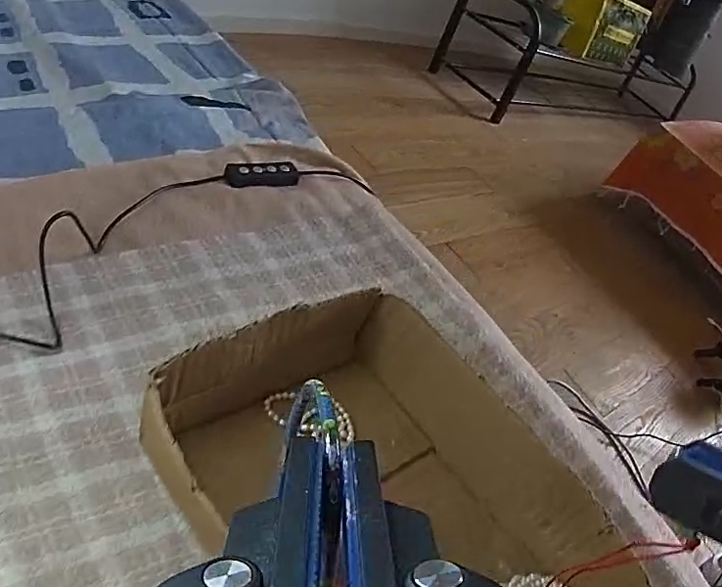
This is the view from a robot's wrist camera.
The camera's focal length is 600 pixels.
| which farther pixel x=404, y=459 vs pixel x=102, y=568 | pixel x=404, y=459 |
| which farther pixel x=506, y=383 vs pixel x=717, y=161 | pixel x=717, y=161 |
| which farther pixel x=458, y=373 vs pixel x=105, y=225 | pixel x=105, y=225 |
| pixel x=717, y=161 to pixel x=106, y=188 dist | 1567 mm |
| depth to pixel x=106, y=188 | 450 mm |
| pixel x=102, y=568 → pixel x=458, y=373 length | 226 mm |
